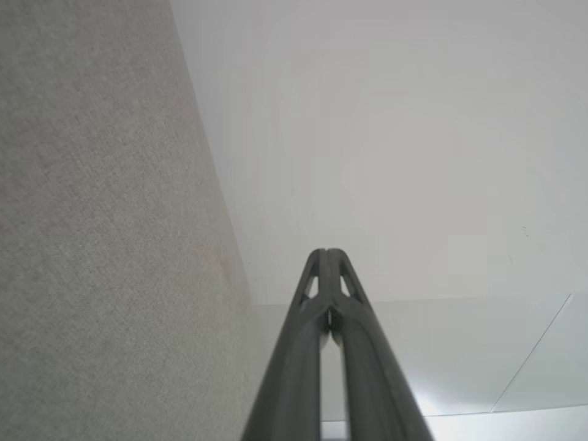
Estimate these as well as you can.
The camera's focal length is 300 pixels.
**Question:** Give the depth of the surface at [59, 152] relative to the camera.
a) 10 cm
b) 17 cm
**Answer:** b

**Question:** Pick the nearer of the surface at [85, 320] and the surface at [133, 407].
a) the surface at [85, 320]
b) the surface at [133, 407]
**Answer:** a

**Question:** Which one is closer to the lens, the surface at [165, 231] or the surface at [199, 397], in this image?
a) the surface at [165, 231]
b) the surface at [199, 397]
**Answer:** a

